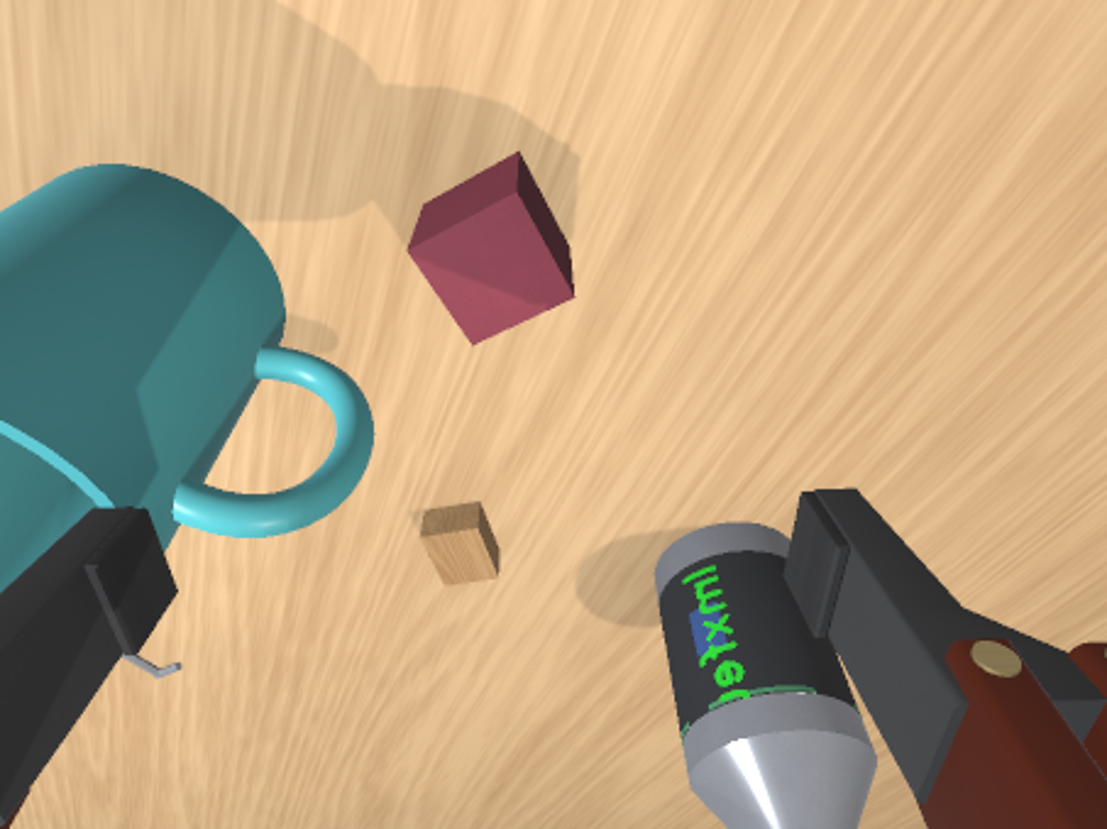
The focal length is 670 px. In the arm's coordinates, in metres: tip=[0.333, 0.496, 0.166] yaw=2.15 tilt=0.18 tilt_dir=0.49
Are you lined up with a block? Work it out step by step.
Block: at (460, 544)
Where the gripper would land: (498, 306)
Error right in the image ~ -0.021 m
Error up in the image ~ -0.111 m
Image right, in the arm's axes = (cos(yaw), sin(yaw)) = (cos(2.15), sin(2.15)) = (-0.547, 0.837)
Image up, in the arm's axes = (-sin(yaw), cos(yaw)) = (-0.837, -0.547)
Move = error right * image right + error up * image up = -0.021 * (-0.547, 0.837) + (-0.111) * (-0.837, -0.547) = (0.104, 0.043) m
Goal = tip + move = (0.333, 0.496) + (0.104, 0.043) = (0.437, 0.539) m
Distance to move = sqrt(0.104**2 + 0.043**2) = 0.113 m
Lined up (within 0.02 m)? 0.113 >= 0.02, so no
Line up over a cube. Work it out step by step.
Cube: at (494, 250)
Where the gripper would land: (498, 306)
Error right in the image ~ 0.000 m
Error up in the image ~ 0.014 m
Image right, in the arm's axes = (cos(yaw), sin(yaw)) = (cos(2.15), sin(2.15)) = (-0.547, 0.837)
Image up, in the arm's axes = (-sin(yaw), cos(yaw)) = (-0.837, -0.547)
Move = error right * image right + error up * image up = 0.000 * (-0.547, 0.837) + 0.014 * (-0.837, -0.547) = (-0.012, -0.008) m
Goal = tip + move = (0.333, 0.496) + (-0.012, -0.008) = (0.321, 0.488) m
Distance to move = sqrt((-0.012)**2 + (-0.008)**2) = 0.014 m
Lined up already (within 0.02 m)? 0.014 < 0.02, so yes
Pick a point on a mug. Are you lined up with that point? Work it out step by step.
Mug: at (96, 380)
Where the gripper would land: (498, 306)
Error right in the image ~ -0.074 m
Error up in the image ~ 0.011 m (measured in the arm's xy plane; from this camera angle, the point appears below the landing spot)
Image right, in the arm's axes = (cos(yaw), sin(yaw)) = (cos(2.15), sin(2.15)) = (-0.547, 0.837)
Image up, in the arm's axes = (-sin(yaw), cos(yaw)) = (-0.837, -0.547)
Move = error right * image right + error up * image up = -0.074 * (-0.547, 0.837) + 0.011 * (-0.837, -0.547) = (0.031, -0.068) m
Goal = tip + move = (0.333, 0.496) + (0.031, -0.068) = (0.364, 0.428) m
Distance to move = sqrt(0.031**2 + (-0.068)**2) = 0.075 m
Lined up (within 0.02 m)? 0.075 >= 0.02, so no
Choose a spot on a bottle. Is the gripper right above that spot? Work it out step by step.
Bottle: at (766, 712)
Where the gripper would land: (498, 306)
Error right in the image ~ 0.079 m
Error up in the image ~ -0.116 m
Image right, in the arm's axes = (cos(yaw), sin(yaw)) = (cos(2.15), sin(2.15)) = (-0.547, 0.837)
Image up, in the arm's axes = (-sin(yaw), cos(yaw)) = (-0.837, -0.547)
Move = error right * image right + error up * image up = 0.079 * (-0.547, 0.837) + (-0.116) * (-0.837, -0.547) = (0.054, 0.130) m
Goal = tip + move = (0.333, 0.496) + (0.054, 0.130) = (0.387, 0.626) m
Distance to move = sqrt(0.054**2 + 0.130**2) = 0.141 m
Lined up (within 0.02 m)? 0.141 >= 0.02, so no
